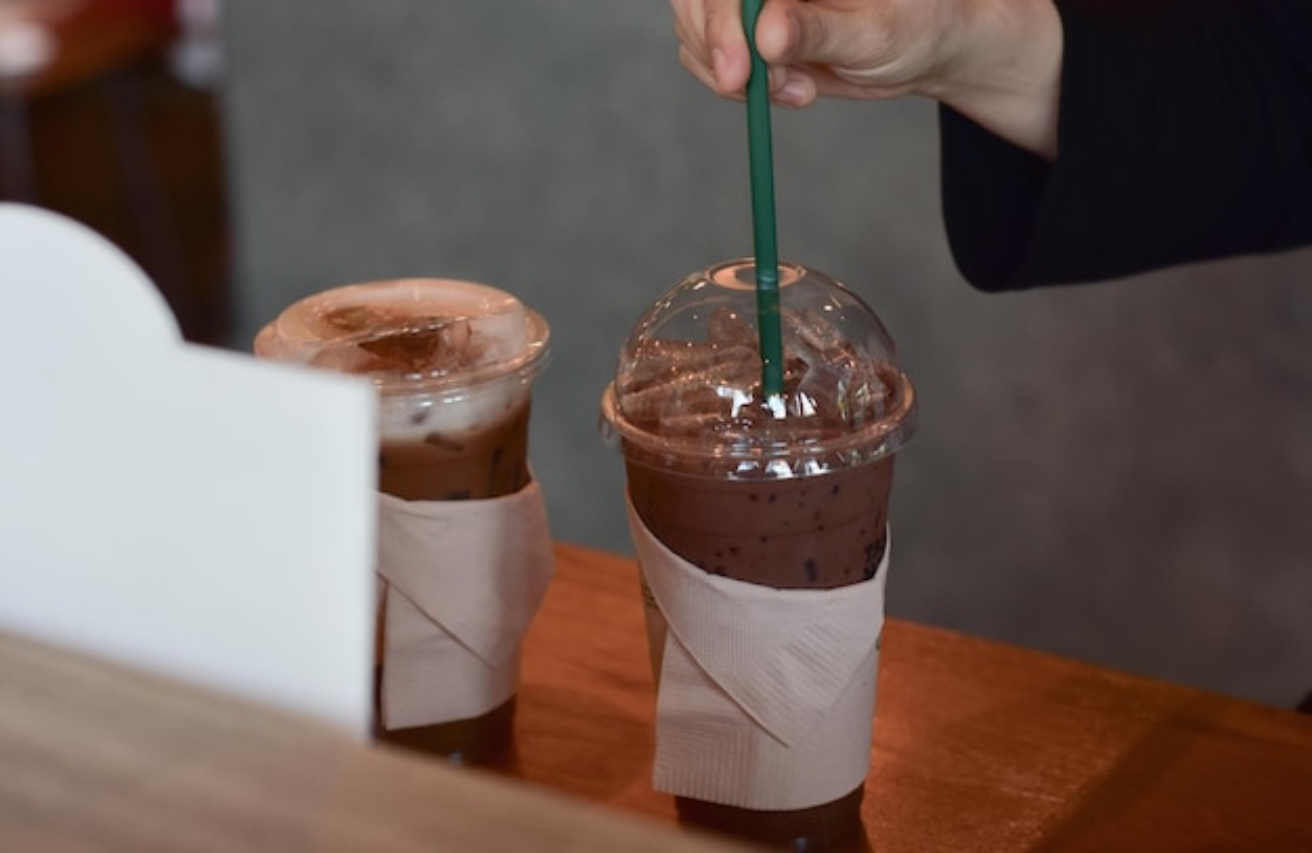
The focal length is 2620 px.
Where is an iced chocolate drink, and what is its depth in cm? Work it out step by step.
Pixel: (432, 418)
Edge pixels: (411, 279), (483, 757)
Apparent span = √((483 − 411)² + (757 − 279)²) = 483 px
Real span ≈ 16.2 cm
Distance from the camera = focal length × real span / apparent span = 2620 × 16.2 / 483 = 87.9 cm
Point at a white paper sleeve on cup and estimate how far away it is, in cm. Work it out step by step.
Pixel: (759, 684)
Edge pixels: (629, 506), (843, 795)
Apparent span = √((843 − 629)² + (795 − 506)²) = 360 px
Real span ≈ 11.5 cm
Distance from the camera = focal length × real span / apparent span = 2620 × 11.5 / 360 = 83.7 cm
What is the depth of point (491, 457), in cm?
88.1
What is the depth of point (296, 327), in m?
0.892
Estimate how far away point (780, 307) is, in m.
0.860
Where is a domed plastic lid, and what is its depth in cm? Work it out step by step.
Pixel: (719, 382)
Edge pixels: (615, 382), (908, 382)
Apparent span = 908 − 615 = 293 px
Real span ≈ 9.5 cm
Distance from the camera = focal length × real span / apparent span = 2620 × 9.5 / 293 = 84.9 cm
